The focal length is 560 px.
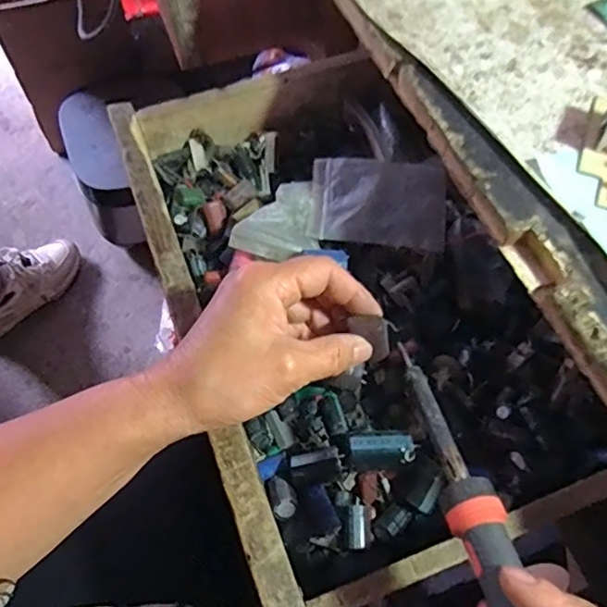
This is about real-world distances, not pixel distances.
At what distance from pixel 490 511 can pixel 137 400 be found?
17.4cm

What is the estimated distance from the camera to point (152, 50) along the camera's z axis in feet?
4.233

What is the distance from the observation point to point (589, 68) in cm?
35.5

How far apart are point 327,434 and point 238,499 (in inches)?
3.63

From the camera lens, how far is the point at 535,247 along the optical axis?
0.988 feet

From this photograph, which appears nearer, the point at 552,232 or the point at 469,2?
the point at 552,232

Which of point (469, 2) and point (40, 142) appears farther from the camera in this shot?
point (40, 142)

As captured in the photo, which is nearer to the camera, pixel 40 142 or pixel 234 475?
pixel 234 475

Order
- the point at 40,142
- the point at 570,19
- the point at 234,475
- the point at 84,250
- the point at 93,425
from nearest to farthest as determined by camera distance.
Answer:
1. the point at 93,425
2. the point at 234,475
3. the point at 570,19
4. the point at 84,250
5. the point at 40,142

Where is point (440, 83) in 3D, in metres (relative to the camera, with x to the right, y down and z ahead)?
(0.085, -0.136, 0.349)

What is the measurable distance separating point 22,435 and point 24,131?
1351mm

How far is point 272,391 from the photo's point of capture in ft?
0.934

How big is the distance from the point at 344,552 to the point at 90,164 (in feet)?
3.315

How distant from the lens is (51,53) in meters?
1.200

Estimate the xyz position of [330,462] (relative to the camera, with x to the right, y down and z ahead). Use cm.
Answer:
(1.7, 10.2, 36.1)

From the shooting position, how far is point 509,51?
36.2 cm

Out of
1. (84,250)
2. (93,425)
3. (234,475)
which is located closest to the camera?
(93,425)

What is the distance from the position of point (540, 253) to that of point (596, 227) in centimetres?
2.9

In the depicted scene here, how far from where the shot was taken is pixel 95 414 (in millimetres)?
281

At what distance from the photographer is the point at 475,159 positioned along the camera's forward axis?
1.050 ft

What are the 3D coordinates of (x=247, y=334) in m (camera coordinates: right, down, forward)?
(-0.028, 0.016, 0.284)

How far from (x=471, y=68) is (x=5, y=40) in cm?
112.0

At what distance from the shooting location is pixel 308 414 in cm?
38.8
